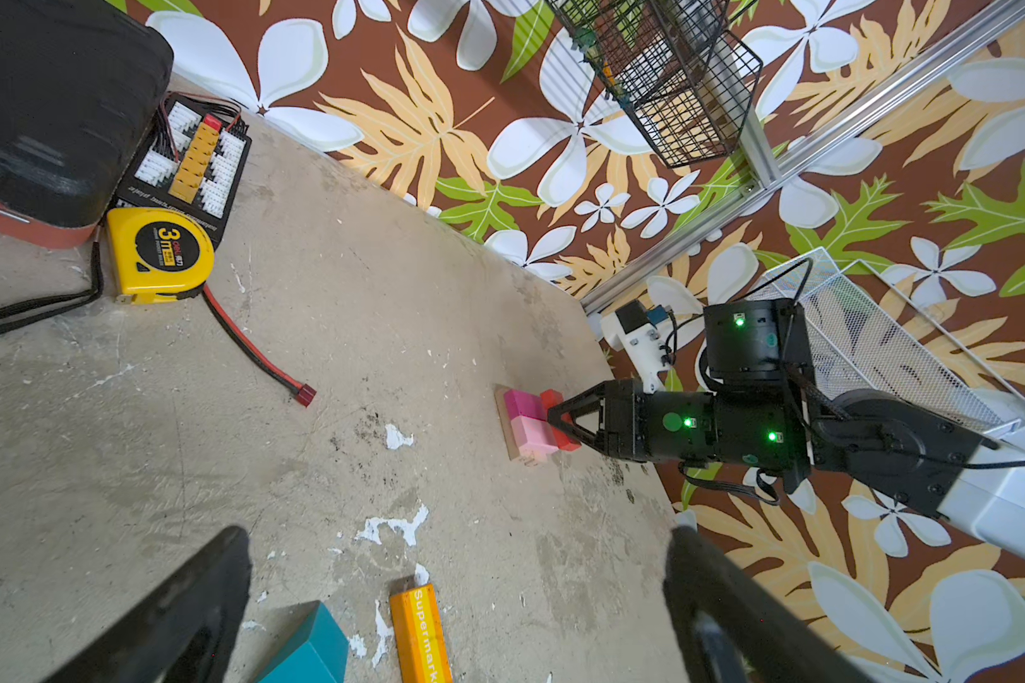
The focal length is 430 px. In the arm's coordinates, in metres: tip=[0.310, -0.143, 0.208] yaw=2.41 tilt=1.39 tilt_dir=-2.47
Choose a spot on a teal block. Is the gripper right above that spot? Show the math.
Teal block: at (307, 670)
Spot straight below the gripper: below the image
Gap right in the image: about 0.057 m
Gap up in the image: about 0.013 m
Image right, in the arm's axes = (cos(yaw), sin(yaw)) = (cos(2.41), sin(2.41)) = (-0.744, 0.668)
Image up, in the arm's axes = (-sin(yaw), cos(yaw)) = (-0.668, -0.744)
Move = gap right * image right + gap up * image up = 0.057 * (-0.744, 0.668) + 0.013 * (-0.668, -0.744) = (-0.051, 0.028) m
Goal = tip + move = (0.310, -0.143) + (-0.051, 0.028) = (0.259, -0.115) m
Distance to move = sqrt((-0.051)^2 + 0.028^2) = 0.058 m
Lined up (within 0.02 m)? 0.058 >= 0.02, so no
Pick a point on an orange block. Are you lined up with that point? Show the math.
Orange block: at (412, 607)
Spot straight below the gripper: below the image
Gap right in the image: about 0.127 m
Gap up in the image: about 0.055 m
Image right, in the arm's axes = (cos(yaw), sin(yaw)) = (cos(2.41), sin(2.41)) = (-0.744, 0.668)
Image up, in the arm's axes = (-sin(yaw), cos(yaw)) = (-0.668, -0.744)
Move = gap right * image right + gap up * image up = 0.127 * (-0.744, 0.668) + 0.055 * (-0.668, -0.744) = (-0.131, 0.044) m
Goal = tip + move = (0.310, -0.143) + (-0.131, 0.044) = (0.179, -0.099) m
Distance to move = sqrt((-0.131)^2 + 0.044^2) = 0.138 m
Lined up (within 0.02 m)? 0.138 >= 0.02, so no
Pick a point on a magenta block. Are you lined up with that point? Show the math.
Magenta block: at (526, 404)
Spot straight below the gripper: below the image
Gap right in the image: about 0.251 m
Gap up in the image: about 0.256 m
Image right, in the arm's axes = (cos(yaw), sin(yaw)) = (cos(2.41), sin(2.41)) = (-0.744, 0.668)
Image up, in the arm's axes = (-sin(yaw), cos(yaw)) = (-0.668, -0.744)
Move = gap right * image right + gap up * image up = 0.251 * (-0.744, 0.668) + 0.256 * (-0.668, -0.744) = (-0.358, -0.023) m
Goal = tip + move = (0.310, -0.143) + (-0.358, -0.023) = (-0.048, -0.166) m
Distance to move = sqrt((-0.358)^2 + (-0.023)^2) = 0.359 m
Lined up (within 0.02 m)? 0.359 >= 0.02, so no
